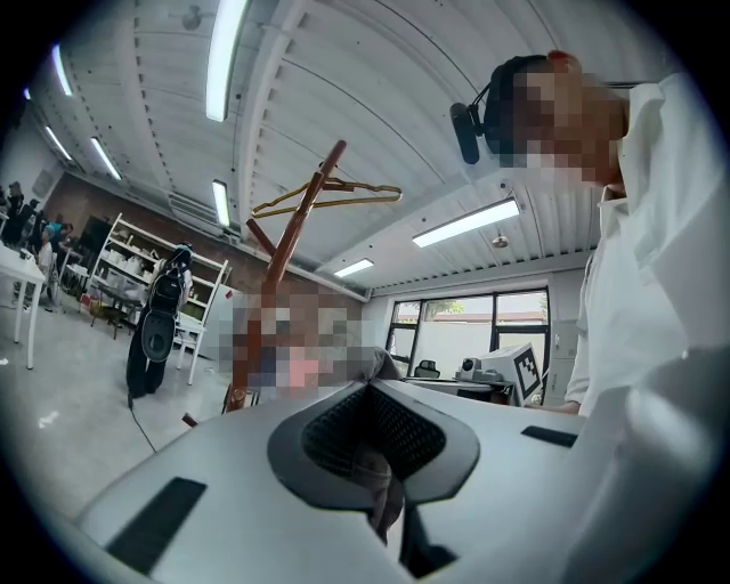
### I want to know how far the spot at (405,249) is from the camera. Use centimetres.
Its depth is about 288.1 centimetres.

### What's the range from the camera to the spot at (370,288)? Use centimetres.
Roughly 508.8 centimetres from the viewpoint.

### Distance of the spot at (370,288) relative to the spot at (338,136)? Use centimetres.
They're about 404.1 centimetres apart.

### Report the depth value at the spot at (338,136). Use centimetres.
I'd estimate 130.9 centimetres.

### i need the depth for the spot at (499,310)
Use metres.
2.618 metres, roughly.

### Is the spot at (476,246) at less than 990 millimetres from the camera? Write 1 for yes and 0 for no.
0

